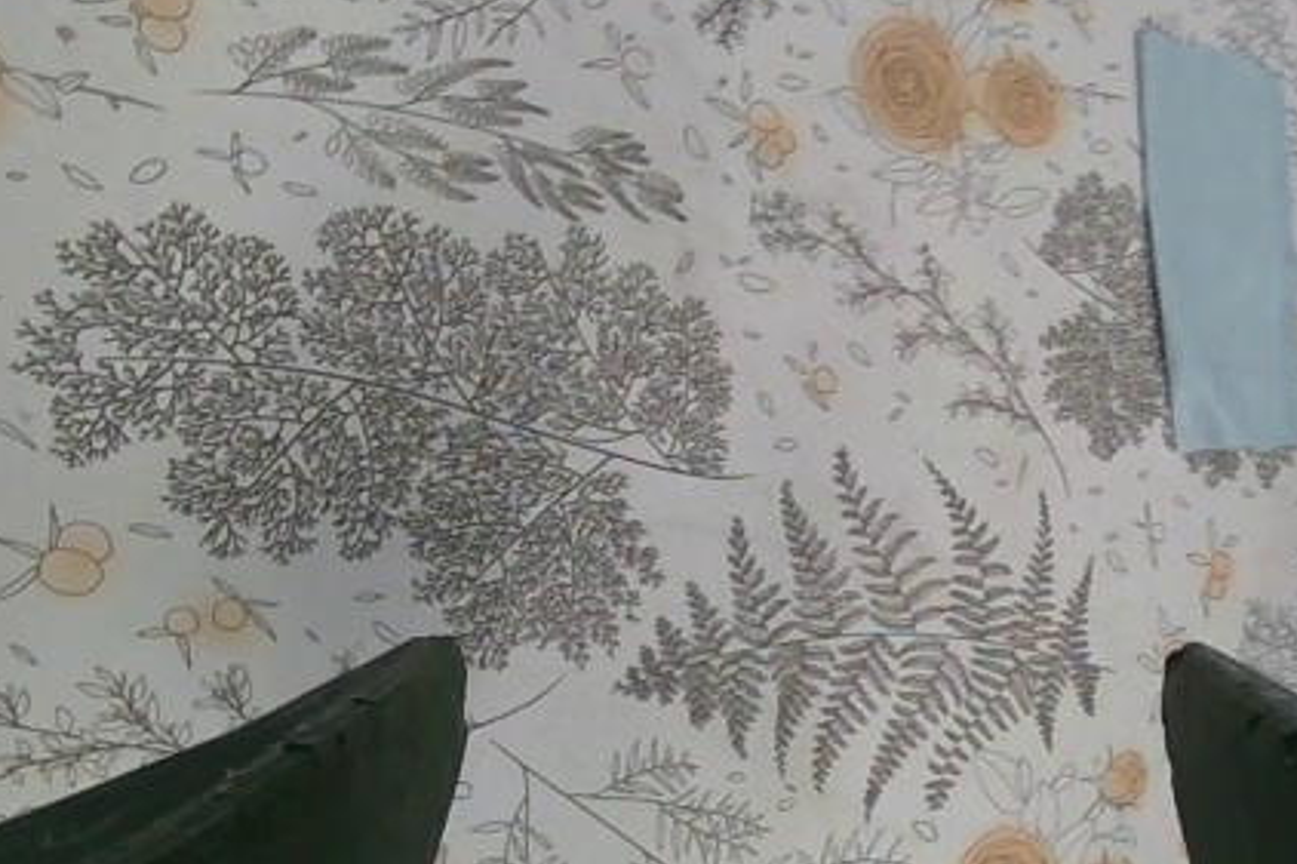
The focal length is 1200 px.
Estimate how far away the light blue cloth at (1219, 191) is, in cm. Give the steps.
True span ≈ 13.9 cm
Edges: (1205, 47), (1246, 451)
Span in the image = √((1246 − 1205)² + (451 − 47)²) = 406 px
Depth = focal length × true span ÷ span in the image = 1200 × 13.9 ÷ 406 = 41.1 cm
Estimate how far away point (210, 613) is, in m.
0.250
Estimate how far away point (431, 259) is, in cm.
27.6
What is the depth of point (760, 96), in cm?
32.1
